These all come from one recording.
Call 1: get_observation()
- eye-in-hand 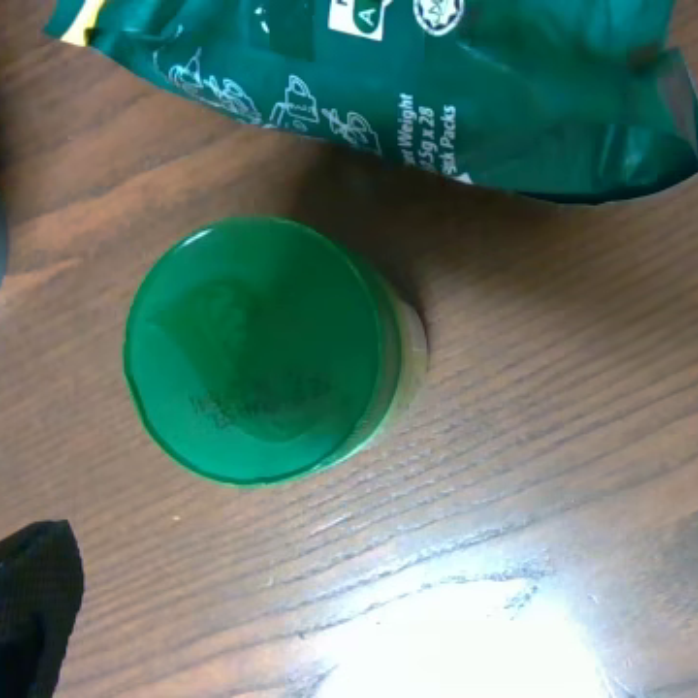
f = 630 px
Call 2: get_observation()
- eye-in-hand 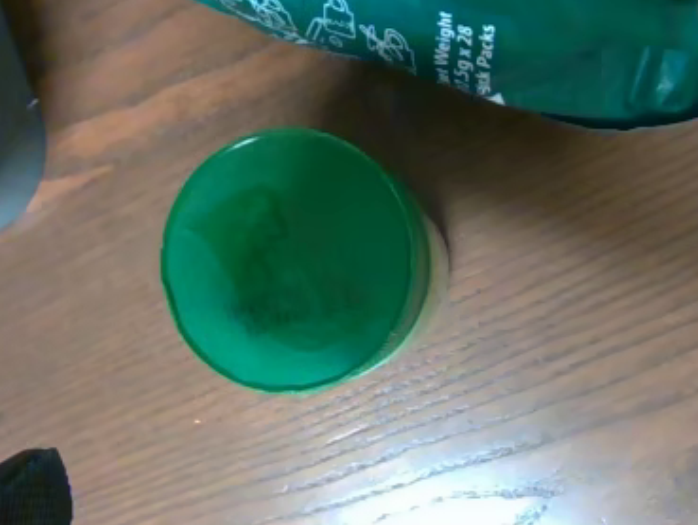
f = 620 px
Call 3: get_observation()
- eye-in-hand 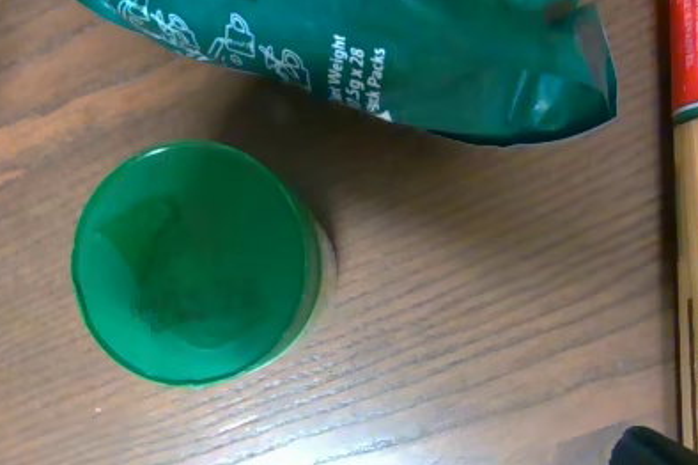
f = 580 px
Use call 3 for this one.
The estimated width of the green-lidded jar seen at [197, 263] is 6.6 centimeters.
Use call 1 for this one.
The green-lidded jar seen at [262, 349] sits 14.9 centimeters from the camera.
